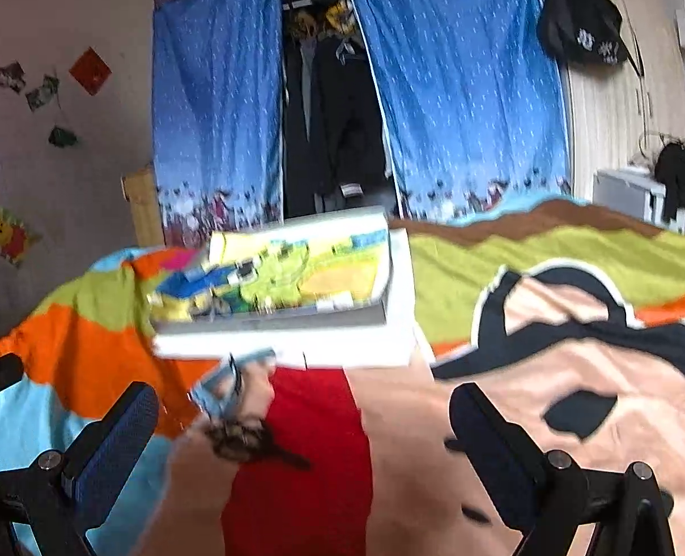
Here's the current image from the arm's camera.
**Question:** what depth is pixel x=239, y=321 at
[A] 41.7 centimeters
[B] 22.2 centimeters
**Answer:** [A]

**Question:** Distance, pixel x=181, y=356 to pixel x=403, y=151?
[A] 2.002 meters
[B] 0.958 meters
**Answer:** [B]

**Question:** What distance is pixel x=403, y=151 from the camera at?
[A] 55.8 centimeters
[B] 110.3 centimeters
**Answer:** [B]

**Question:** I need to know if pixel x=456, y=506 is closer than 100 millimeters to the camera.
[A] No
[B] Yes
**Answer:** [A]

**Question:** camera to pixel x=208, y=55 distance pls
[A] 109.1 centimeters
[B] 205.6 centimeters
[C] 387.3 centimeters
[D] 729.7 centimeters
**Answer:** [A]

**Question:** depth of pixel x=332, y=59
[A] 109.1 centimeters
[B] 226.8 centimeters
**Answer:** [A]

